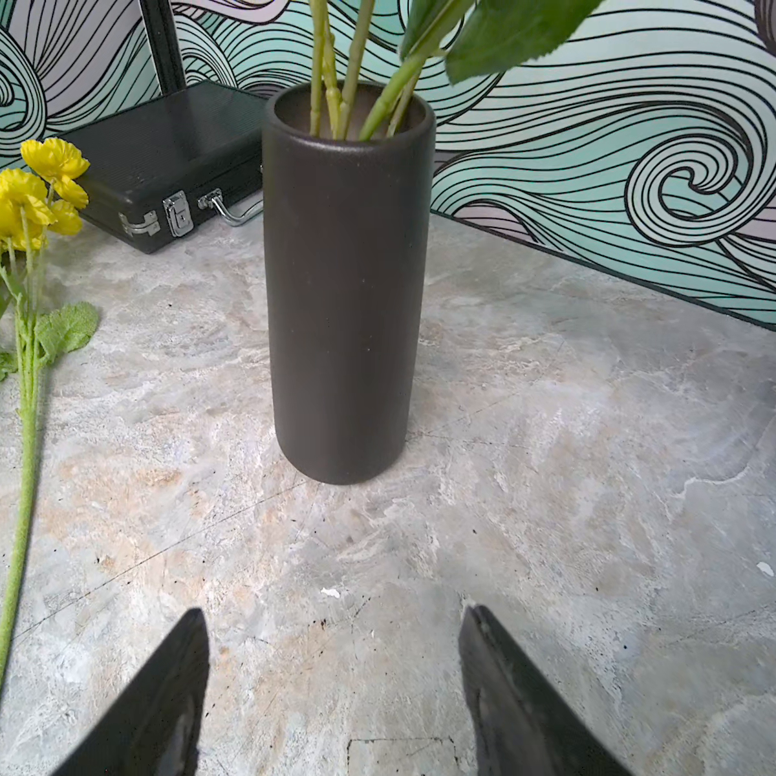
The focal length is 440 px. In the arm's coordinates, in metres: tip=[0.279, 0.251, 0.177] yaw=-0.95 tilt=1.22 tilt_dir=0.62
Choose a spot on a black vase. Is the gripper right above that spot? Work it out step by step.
Black vase: pixel (348, 195)
Spot straight below the gripper: (324, 744)
Offset right in the image ≈ 0.006 m
Offset up in the image ≈ 0.147 m
Image right, in the arm's axes = (cos(yaw), sin(yaw)) = (cos(-0.95), sin(-0.95)) = (0.582, -0.813)
Image up, in the arm's axes = (-sin(yaw), cos(yaw)) = (0.813, 0.582)
Move = offset right * image right + offset up * image up = 0.006 * (0.582, -0.813) + 0.147 * (0.813, 0.582) = (0.123, 0.081) m
Target = tip + move = (0.279, 0.251) + (0.123, 0.081) = (0.402, 0.332) m
Length of the move = sqrt(0.123^2 + 0.081^2) = 0.147 m
Lined up (within 0.02 m)? 0.147 >= 0.02, so no
